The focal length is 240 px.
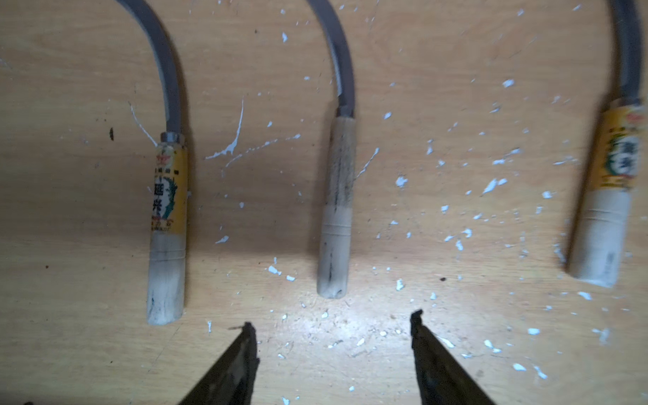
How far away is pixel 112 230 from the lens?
19.7 cm

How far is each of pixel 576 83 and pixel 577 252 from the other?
127mm

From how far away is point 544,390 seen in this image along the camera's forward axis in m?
0.184

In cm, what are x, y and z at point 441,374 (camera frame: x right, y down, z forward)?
(3.5, 4.7, 6.9)

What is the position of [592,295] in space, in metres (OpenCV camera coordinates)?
(0.216, 0.070, 0.184)

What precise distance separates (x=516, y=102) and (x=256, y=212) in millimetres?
226

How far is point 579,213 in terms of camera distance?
7.26 inches

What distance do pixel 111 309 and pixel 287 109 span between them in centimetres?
20.9

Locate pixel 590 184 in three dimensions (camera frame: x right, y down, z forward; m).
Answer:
(0.205, -0.013, 0.176)

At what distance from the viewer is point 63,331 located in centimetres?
19.9

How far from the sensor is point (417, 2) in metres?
0.191

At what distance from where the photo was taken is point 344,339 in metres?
0.190

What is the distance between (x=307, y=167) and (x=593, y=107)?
23.5cm

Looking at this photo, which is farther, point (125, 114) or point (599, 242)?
point (125, 114)

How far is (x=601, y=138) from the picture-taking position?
178 millimetres

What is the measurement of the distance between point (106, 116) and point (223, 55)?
0.107 meters

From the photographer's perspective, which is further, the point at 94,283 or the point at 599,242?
the point at 94,283

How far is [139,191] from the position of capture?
7.74 inches

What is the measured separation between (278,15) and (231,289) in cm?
21.3

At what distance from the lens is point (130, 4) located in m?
0.194
